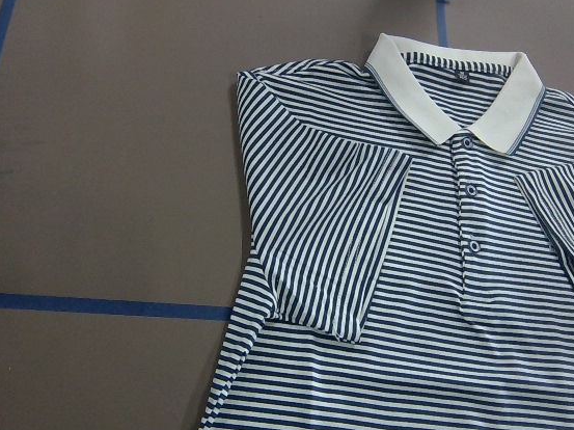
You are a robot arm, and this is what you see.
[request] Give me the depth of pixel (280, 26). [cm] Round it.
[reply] It's about 46 cm away.
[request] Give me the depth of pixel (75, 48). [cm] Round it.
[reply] It's about 40 cm away.
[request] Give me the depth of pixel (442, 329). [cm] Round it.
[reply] It's about 37 cm away.
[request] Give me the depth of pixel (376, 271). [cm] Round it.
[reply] It's about 38 cm away.
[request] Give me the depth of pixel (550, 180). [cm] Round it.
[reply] It's about 45 cm away.
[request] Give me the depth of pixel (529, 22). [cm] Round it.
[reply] It's about 53 cm away.
